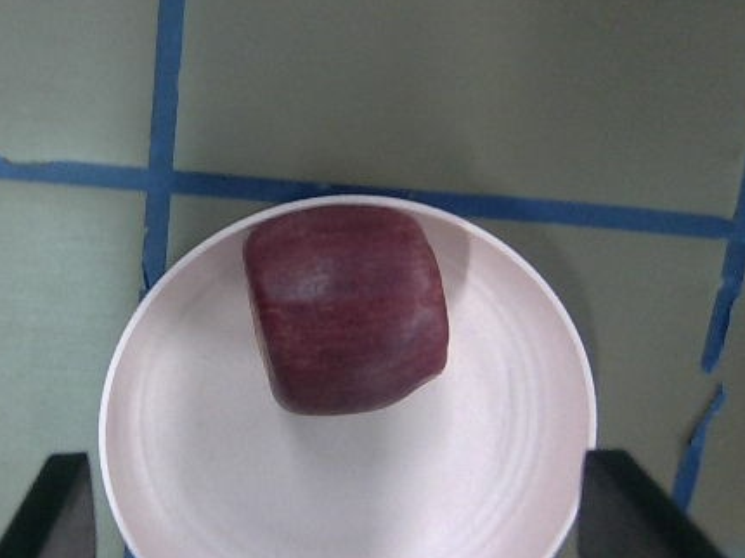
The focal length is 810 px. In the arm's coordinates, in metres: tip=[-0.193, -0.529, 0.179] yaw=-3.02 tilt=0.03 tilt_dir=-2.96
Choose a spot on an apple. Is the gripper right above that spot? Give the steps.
Apple: pixel (349, 311)
Spot straight below the gripper: (308, 340)
Error right in the image ≈ 0.013 m
Error up in the image ≈ 0.008 m
Image right, in the arm's axes = (cos(yaw), sin(yaw)) = (cos(-3.02), sin(-3.02)) = (-0.993, -0.121)
Image up, in the arm's axes = (-sin(yaw), cos(yaw)) = (0.121, -0.993)
Move = error right * image right + error up * image up = 0.013 * (-0.993, -0.121) + 0.008 * (0.121, -0.993) = (-0.012, -0.010) m
New position = tip + move = (-0.193, -0.529) + (-0.012, -0.010) = (-0.205, -0.539) m
Length of the move = sqrt((-0.012)^2 + (-0.010)^2) = 0.016 m
Lined up (within 0.02 m)? 0.016 < 0.02, so yes
